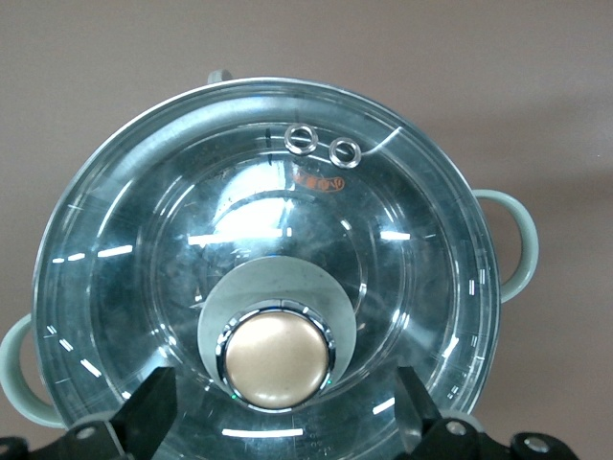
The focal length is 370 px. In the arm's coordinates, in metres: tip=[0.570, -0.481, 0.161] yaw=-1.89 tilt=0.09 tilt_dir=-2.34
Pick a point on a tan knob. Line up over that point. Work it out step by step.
Tan knob: pixel (278, 357)
Spot straight below the gripper: (286, 374)
Offset right in the picture ≈ -0.004 m
Offset up in the picture ≈ 0.021 m
Picture right, in the arm's axes = (cos(yaw), sin(yaw)) = (cos(-1.89), sin(-1.89)) = (-0.314, -0.949)
Picture up, in the arm's axes = (-sin(yaw), cos(yaw)) = (0.949, -0.314)
Move = offset right × picture right + offset up × picture up = -0.004 × (-0.314, -0.949) + 0.021 × (0.949, -0.314) = (0.021, -0.003) m
Target = tip + move = (0.570, -0.481) + (0.021, -0.003) = (0.591, -0.484) m
Length of the move = √(0.021² + (-0.003)²) = 0.021 m
Lined up before the move (within 0.02 m)? 0.021 ≥ 0.02, so no
